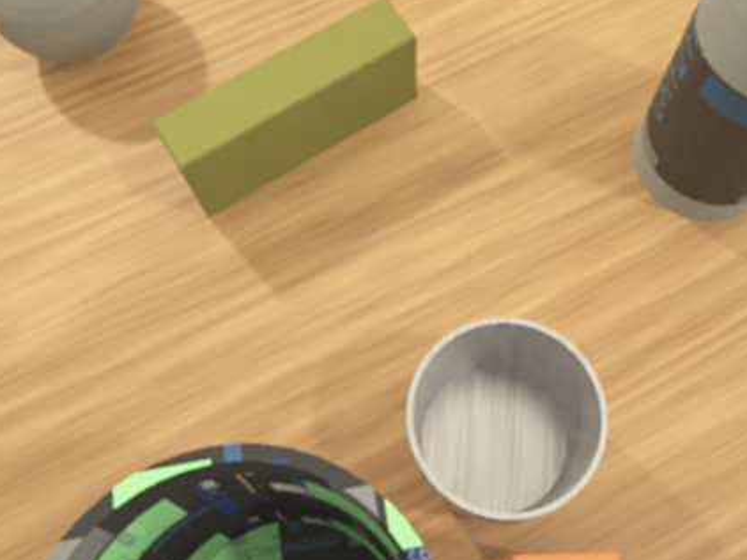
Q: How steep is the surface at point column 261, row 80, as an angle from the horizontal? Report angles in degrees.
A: 0
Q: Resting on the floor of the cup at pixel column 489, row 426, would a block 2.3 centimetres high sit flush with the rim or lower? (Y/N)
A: Y.
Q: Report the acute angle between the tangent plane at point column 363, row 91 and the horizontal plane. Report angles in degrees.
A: 90
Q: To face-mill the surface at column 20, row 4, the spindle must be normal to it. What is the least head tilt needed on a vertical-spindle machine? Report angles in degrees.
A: 52
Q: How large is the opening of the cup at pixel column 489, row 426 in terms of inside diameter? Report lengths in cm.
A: 5.2
